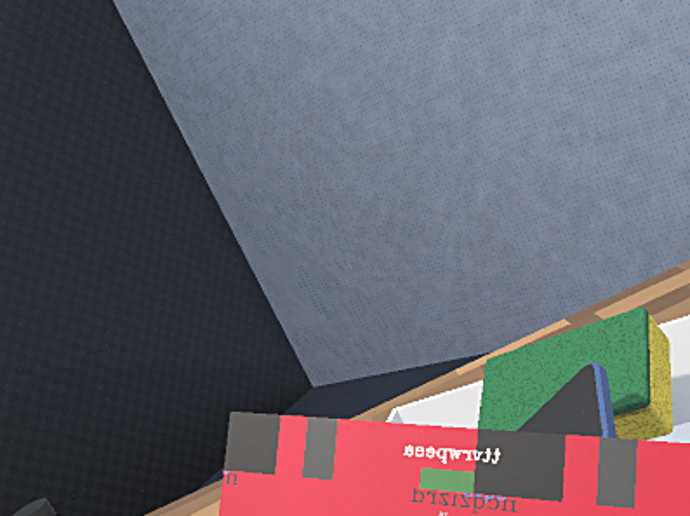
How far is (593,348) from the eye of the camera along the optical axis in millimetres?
508

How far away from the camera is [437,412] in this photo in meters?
0.646

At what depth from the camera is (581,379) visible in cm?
43.4

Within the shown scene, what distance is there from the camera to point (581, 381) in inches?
17.05

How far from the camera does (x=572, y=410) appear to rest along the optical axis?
0.421m

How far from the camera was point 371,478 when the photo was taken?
318 mm
